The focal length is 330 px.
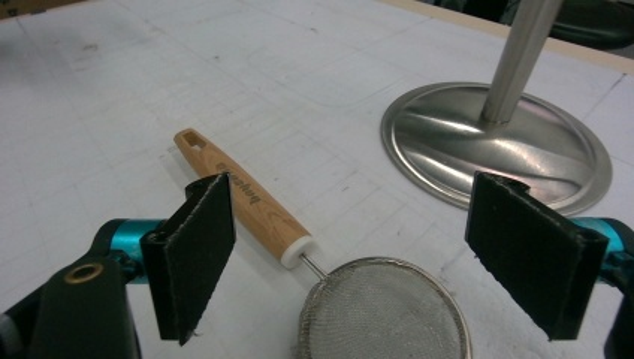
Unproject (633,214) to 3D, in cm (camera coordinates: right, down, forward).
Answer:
(17.2, 1.9, 17.5)

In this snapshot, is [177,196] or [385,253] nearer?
[385,253]

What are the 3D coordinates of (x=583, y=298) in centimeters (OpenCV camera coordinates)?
(5.4, 2.4, 6.5)

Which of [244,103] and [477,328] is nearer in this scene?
[477,328]

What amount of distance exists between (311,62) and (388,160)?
156 millimetres

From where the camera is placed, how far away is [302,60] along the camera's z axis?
0.324 metres

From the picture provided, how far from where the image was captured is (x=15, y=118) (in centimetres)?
27.1

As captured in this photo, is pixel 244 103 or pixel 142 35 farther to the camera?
pixel 142 35

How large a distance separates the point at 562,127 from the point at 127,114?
1.073 ft

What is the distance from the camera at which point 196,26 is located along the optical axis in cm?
40.4

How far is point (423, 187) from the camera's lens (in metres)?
0.195

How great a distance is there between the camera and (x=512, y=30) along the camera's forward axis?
180mm

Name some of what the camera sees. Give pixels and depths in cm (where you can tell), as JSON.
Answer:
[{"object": "handle", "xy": [244, 198], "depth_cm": 17.5}, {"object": "mesh bowl", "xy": [385, 314]}]

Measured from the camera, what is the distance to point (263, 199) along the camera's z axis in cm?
17.3

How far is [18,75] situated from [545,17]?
1.476 ft

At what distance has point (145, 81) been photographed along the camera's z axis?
1.009 ft

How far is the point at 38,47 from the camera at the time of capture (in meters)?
0.377

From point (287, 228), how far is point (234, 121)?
0.128 m
